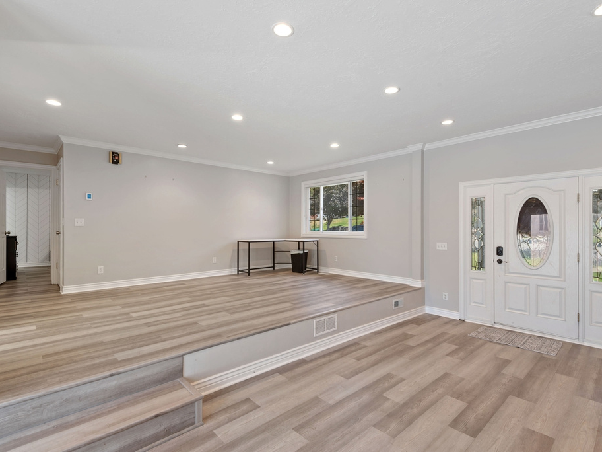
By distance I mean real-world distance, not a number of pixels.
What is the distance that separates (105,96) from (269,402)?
328 centimetres

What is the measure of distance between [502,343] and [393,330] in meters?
1.22

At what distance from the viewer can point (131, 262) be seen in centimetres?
516

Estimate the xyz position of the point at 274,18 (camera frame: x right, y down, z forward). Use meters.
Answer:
(-0.17, -1.32, 1.95)

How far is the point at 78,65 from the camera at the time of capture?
2529 millimetres

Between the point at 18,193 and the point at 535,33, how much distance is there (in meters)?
10.6

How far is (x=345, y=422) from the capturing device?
82.9 inches

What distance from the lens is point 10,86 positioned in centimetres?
290

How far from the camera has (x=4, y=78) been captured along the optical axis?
8.95ft

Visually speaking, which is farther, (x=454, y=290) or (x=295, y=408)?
(x=454, y=290)

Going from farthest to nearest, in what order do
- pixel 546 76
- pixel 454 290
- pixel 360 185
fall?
1. pixel 360 185
2. pixel 454 290
3. pixel 546 76

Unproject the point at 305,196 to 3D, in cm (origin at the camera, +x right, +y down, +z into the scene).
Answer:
(11, -69, 717)

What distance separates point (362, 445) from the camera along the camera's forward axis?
6.19ft

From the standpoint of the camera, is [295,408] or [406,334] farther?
[406,334]

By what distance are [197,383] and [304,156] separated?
13.9ft

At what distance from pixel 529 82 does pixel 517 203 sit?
67.3 inches

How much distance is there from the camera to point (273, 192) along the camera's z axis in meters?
7.18

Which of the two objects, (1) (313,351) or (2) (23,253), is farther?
(2) (23,253)

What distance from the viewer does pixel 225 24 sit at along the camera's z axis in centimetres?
201

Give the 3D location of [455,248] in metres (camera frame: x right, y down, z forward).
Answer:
(2.28, 0.33, 4.54)

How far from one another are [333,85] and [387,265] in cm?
352

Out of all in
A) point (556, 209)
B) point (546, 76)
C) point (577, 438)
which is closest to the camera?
point (577, 438)

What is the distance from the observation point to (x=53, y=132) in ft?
14.1
